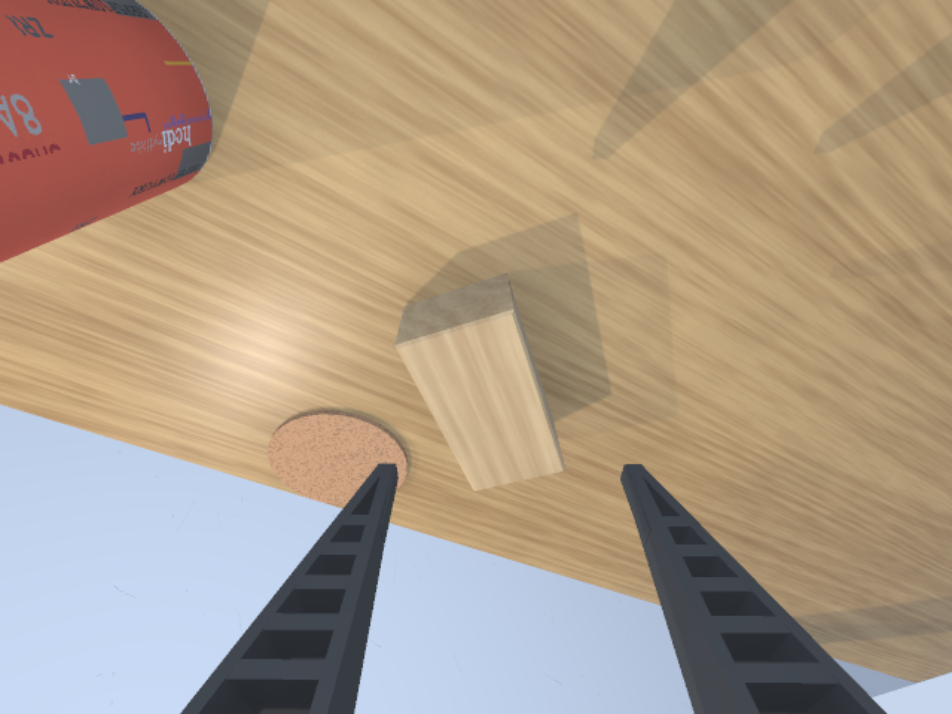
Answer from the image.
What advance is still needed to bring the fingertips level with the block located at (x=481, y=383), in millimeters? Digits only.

61

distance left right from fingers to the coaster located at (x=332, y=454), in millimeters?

103 to the left

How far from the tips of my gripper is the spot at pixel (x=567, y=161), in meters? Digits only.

0.127

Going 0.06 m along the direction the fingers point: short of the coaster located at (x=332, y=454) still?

Yes.

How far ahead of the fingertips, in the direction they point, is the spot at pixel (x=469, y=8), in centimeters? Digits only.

9.4

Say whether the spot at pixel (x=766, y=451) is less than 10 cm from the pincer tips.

No.

